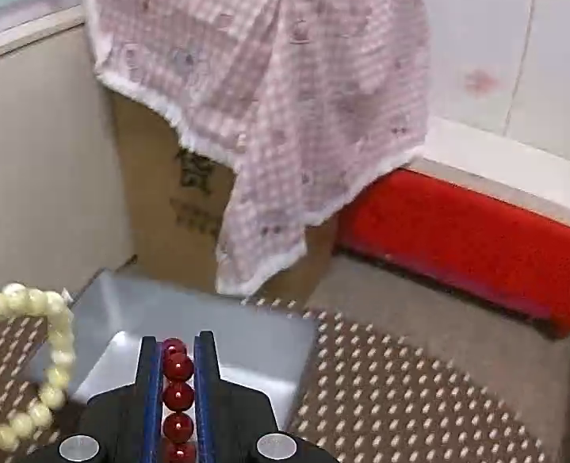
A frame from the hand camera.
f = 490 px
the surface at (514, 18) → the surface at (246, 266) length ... 1043 mm.
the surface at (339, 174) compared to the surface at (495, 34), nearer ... The surface at (339, 174).
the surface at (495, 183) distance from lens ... 1176 mm.
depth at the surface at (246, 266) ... 857 mm.
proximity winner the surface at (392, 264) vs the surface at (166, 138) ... The surface at (166, 138).
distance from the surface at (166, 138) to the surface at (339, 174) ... 379 mm.
